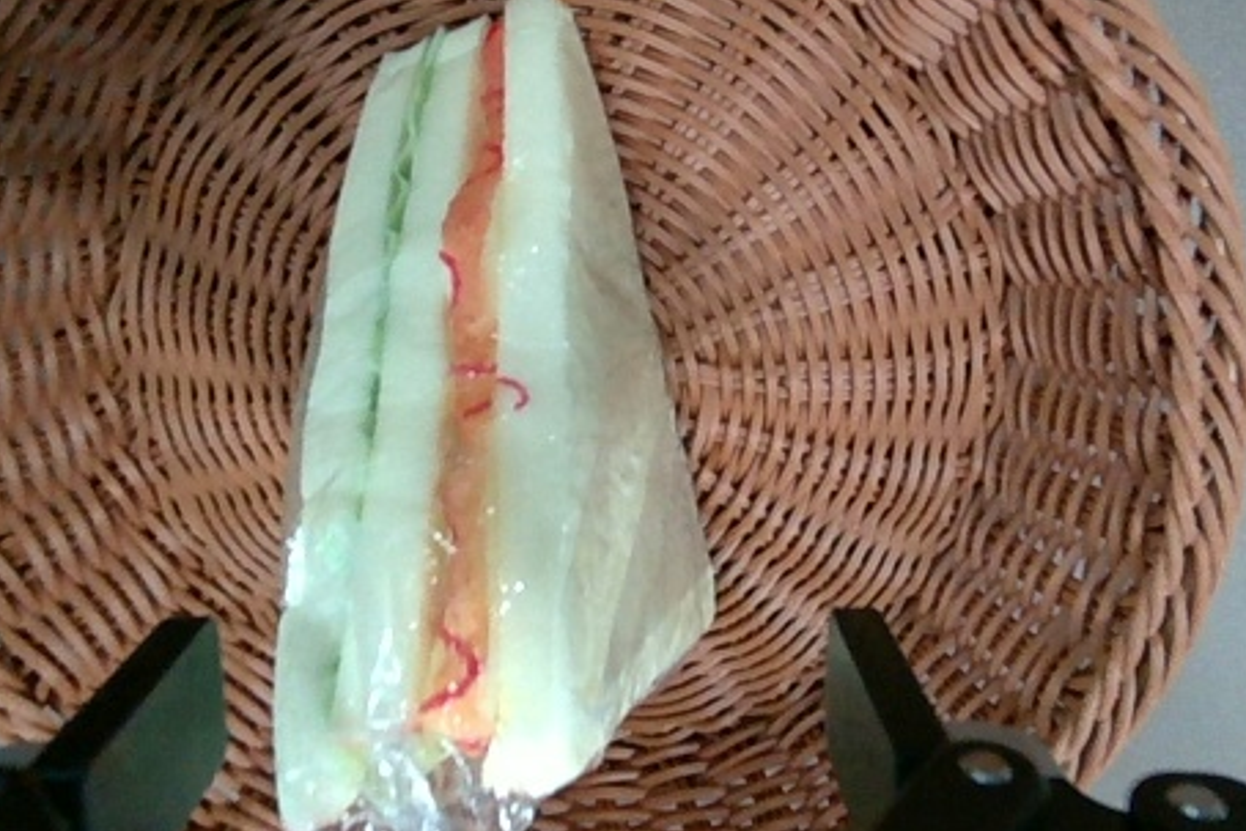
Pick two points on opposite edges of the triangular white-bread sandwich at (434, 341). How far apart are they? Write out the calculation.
Physical size ~ 14.4 cm
Edge pixels: (385, 58), (513, 793)
Size in pixels = sqrt((513 - 385)**2 + (793 - 58)**2) = 746 px
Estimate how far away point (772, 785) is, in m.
0.270
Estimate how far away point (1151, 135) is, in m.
0.191
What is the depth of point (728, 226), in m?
0.240
